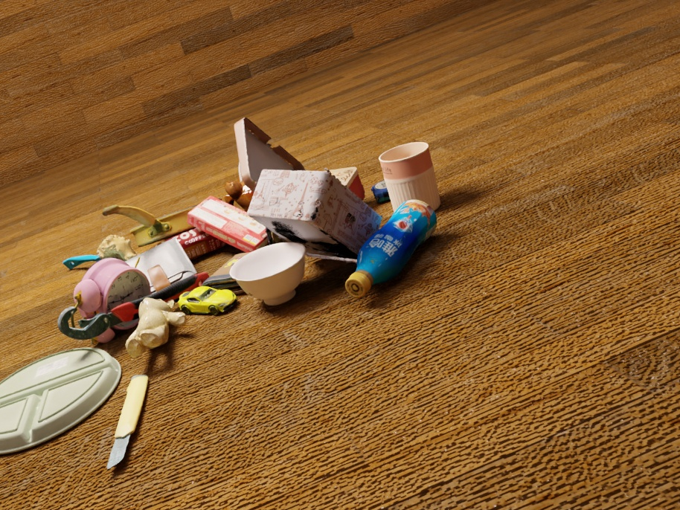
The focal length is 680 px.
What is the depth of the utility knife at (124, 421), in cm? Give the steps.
Edge pixels: (140, 374), (115, 466)
Actual size across the view ≈ 11.9 cm
Size in the image = sqrt((140 - 115)^2 + (466 - 374)^2) = 95 px
Depth = focal length * actual size / size in the image = 680 * 11.9 / 95 = 85.2 cm
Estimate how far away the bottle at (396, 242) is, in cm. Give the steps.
Edge pixels: (426, 202), (350, 294)
Actual size across the view ≈ 17.0 cm
Size in the image = sqrt((426 - 350)^2 + (294 - 202)^2) = 119 px
Depth = focal length * actual size / size in the image = 680 * 17.0 / 119 = 97.1 cm
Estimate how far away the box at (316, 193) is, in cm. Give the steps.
Edge pixels: (234, 131), (381, 223)
Actual size across the view ≈ 26.7 cm
Size in the image = sqrt((381 - 234)^2 + (223 - 131)^2) = 173 px
Depth = focal length * actual size / size in the image = 680 * 26.7 / 173 = 104.9 cm
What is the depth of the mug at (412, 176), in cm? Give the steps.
Edge pixels: (420, 141), (435, 210)
Actual size across the view ≈ 12.0 cm
Size in the image = sqrt((435 - 420)^2 + (210 - 141)^2) = 71 px
Depth = focal length * actual size / size in the image = 680 * 12.0 / 71 = 114.9 cm
